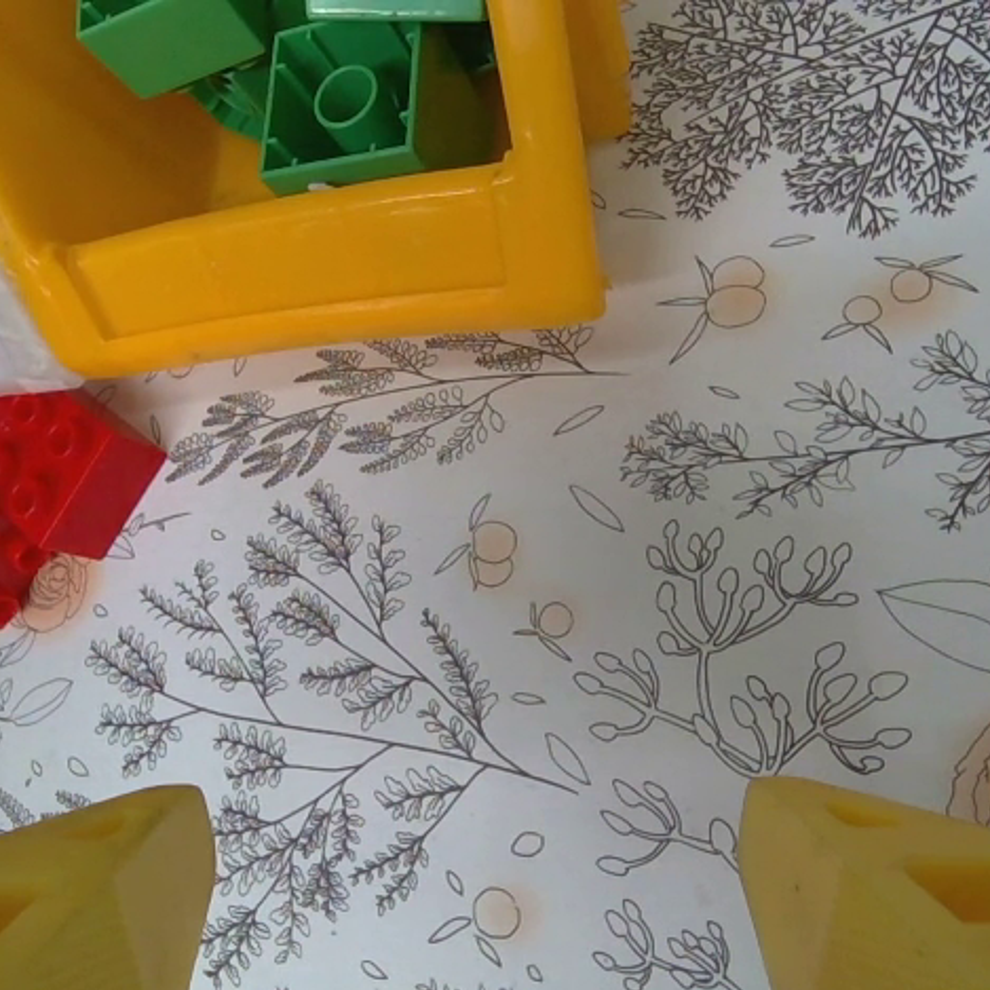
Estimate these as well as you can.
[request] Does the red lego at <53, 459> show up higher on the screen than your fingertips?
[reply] Yes.
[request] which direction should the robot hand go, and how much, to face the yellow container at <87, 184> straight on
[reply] You point straight at the yellow container at <87, 184> after moving 81 mm to the left and 60 mm up.
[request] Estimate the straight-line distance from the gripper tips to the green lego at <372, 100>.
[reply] The gap from the gripper tips to the green lego at <372, 100> is around 123 mm.
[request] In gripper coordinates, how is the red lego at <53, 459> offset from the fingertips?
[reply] Your fingertips get to the red lego at <53, 459> if you move the hand 95 mm to the left, 2 mm up and 106 mm forward.
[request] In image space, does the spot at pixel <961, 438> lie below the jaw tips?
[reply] No.
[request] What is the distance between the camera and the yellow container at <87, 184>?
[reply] The distance from the camera to the yellow container at <87, 184> comes out to 174 mm.
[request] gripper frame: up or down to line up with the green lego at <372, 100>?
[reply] For pointing at the green lego at <372, 100>, the required vertical shift in the gripper's own frame is up.
